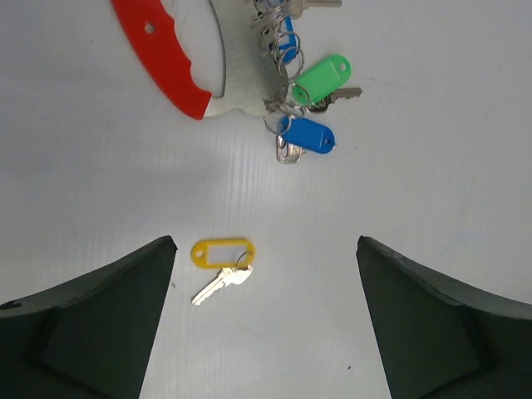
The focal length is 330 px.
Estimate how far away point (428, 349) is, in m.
0.082
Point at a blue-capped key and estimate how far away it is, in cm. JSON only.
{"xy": [305, 133], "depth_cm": 24.6}
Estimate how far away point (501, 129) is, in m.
0.345
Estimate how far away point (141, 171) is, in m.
0.209
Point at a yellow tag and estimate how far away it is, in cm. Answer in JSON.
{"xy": [200, 249], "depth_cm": 23.8}
